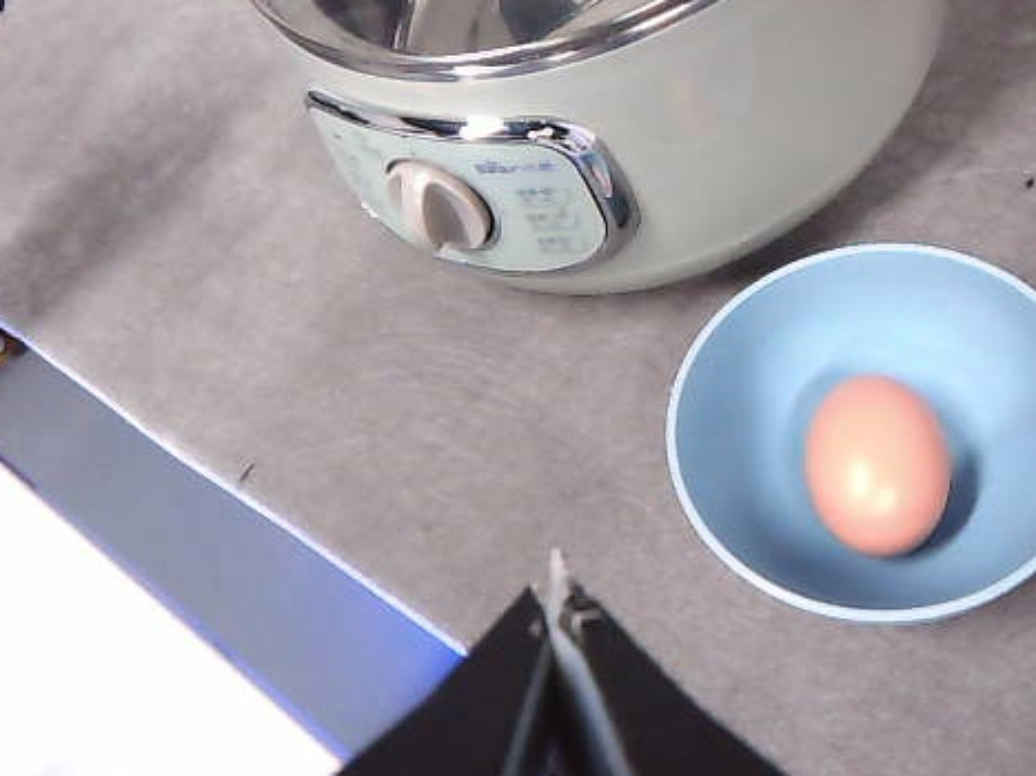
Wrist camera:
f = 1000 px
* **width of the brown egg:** 1.7 inches
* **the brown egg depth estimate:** 11.9 inches
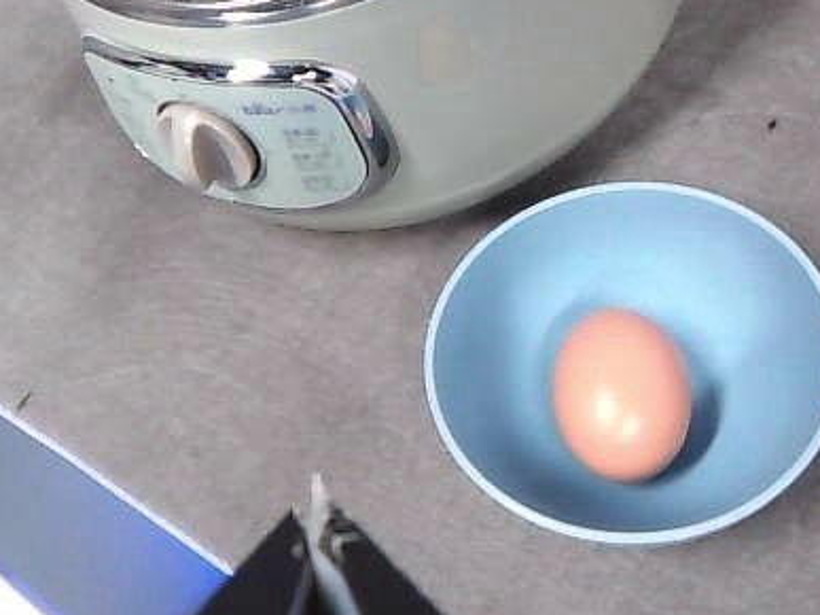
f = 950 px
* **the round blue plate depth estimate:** 11.6 inches
